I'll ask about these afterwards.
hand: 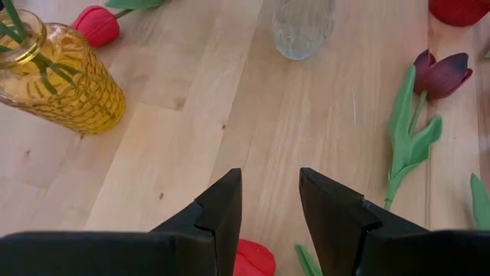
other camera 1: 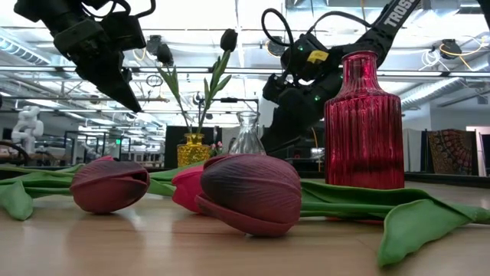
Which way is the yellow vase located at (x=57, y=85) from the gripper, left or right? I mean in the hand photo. left
